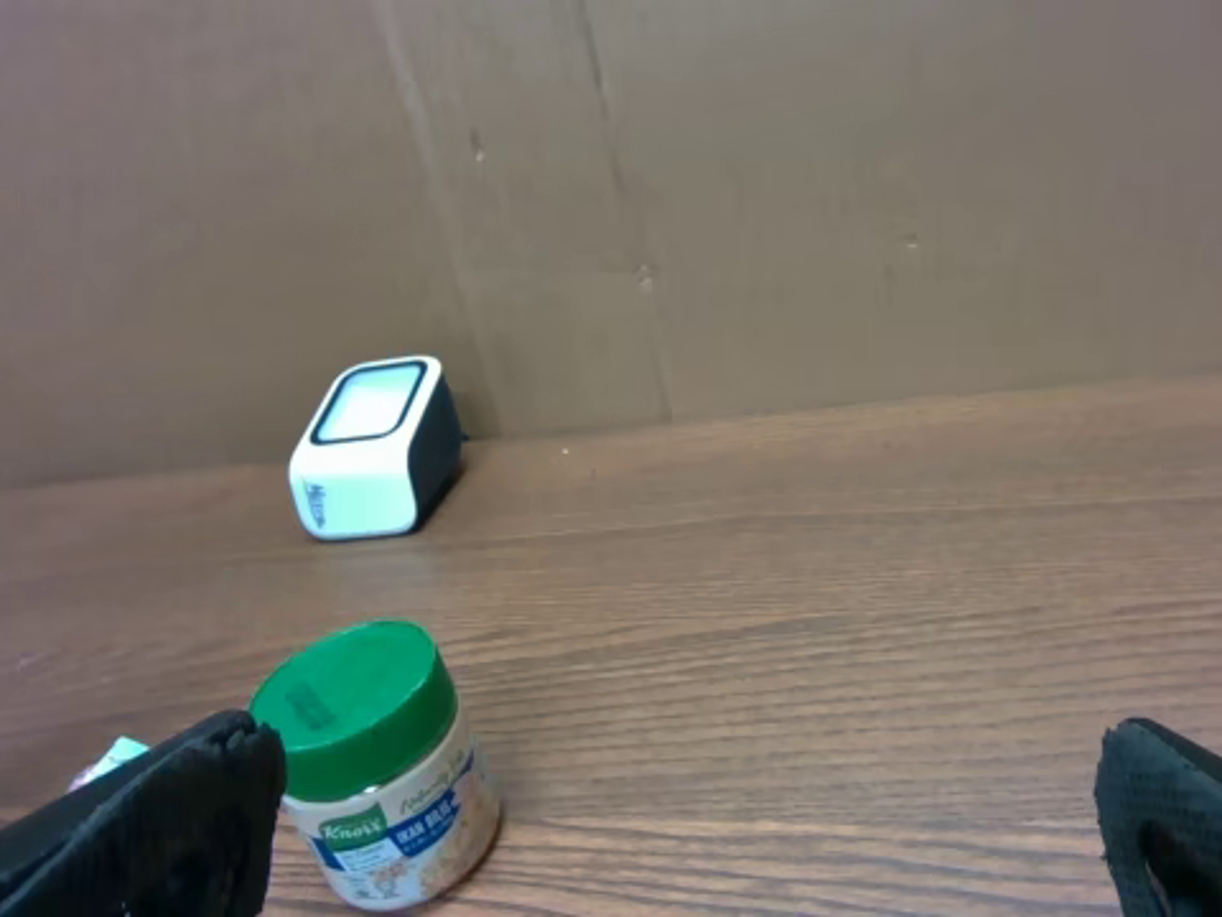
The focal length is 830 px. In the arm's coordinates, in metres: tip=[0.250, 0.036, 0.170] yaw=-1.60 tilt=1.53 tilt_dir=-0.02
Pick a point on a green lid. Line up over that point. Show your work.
Green lid: at (360, 701)
Going straight down, the gripper lands: below the image
Gap right in the image: about -0.138 m
Gap up in the image: about 0.141 m
Image right, in the arm's axes = (cos(yaw), sin(yaw)) = (cos(-1.60), sin(-1.60)) = (-0.029, -1.000)
Image up, in the arm's axes = (-sin(yaw), cos(yaw)) = (1.000, -0.029)
Move = gap right * image right + gap up * image up = -0.138 * (-0.029, -1.000) + 0.141 * (1.000, -0.029) = (0.145, 0.134) m
New position = tip + move = (0.250, 0.036) + (0.145, 0.134) = (0.395, 0.170) m
Distance to move = sqrt(0.145^2 + 0.134^2) = 0.197 m
Lined up before the move (within 0.02 m)? 0.197 >= 0.02, so no
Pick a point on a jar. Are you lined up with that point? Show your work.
Jar: at (393, 806)
Going straight down, the gripper lands: below the image
Gap right in the image: about -0.131 m
Gap up in the image: about 0.123 m
Image right, in the arm's axes = (cos(yaw), sin(yaw)) = (cos(-1.60), sin(-1.60)) = (-0.029, -1.000)
Image up, in the arm's axes = (-sin(yaw), cos(yaw)) = (1.000, -0.029)
Move = gap right * image right + gap up * image up = -0.131 * (-0.029, -1.000) + 0.123 * (1.000, -0.029) = (0.127, 0.127) m
New position = tip + move = (0.250, 0.036) + (0.127, 0.127) = (0.377, 0.163) m
Distance to move = sqrt(0.127^2 + 0.127^2) = 0.180 m
Lined up (within 0.02 m)? 0.180 >= 0.02, so no
